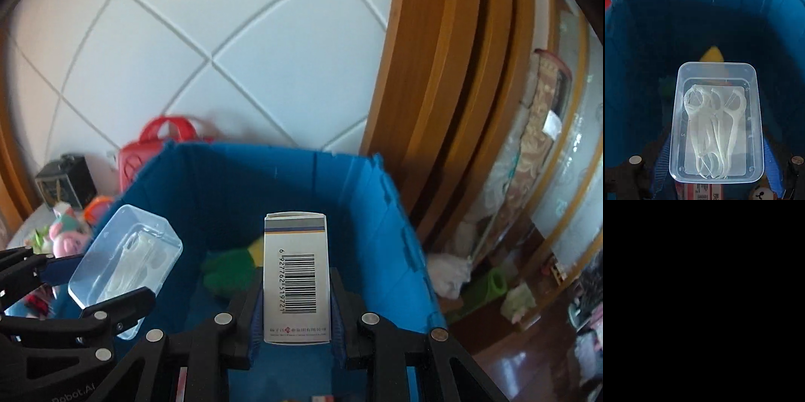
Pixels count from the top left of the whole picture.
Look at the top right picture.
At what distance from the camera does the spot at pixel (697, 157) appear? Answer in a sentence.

From where the picture was taken, the spot at pixel (697, 157) is about 10.8 centimeters away.

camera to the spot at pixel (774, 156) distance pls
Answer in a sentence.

From the lens, the spot at pixel (774, 156) is about 8.4 centimeters away.

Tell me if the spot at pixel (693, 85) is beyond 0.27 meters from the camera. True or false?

False

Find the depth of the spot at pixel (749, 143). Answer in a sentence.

The z-distance from the camera to the spot at pixel (749, 143) is 11.0 centimeters.

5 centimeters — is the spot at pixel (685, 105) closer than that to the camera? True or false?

False

